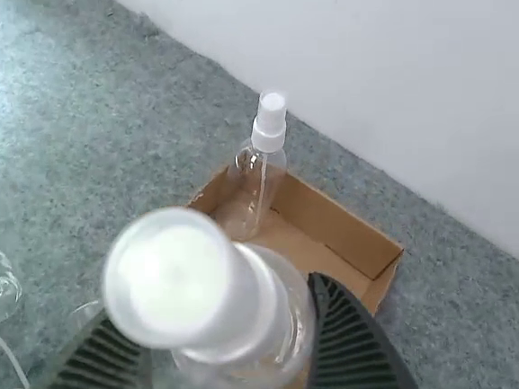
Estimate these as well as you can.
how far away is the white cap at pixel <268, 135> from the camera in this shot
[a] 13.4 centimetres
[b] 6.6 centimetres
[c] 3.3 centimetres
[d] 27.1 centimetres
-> d
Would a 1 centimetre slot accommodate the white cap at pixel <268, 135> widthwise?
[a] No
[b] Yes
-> a
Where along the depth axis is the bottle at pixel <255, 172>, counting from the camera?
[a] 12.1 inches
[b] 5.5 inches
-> a
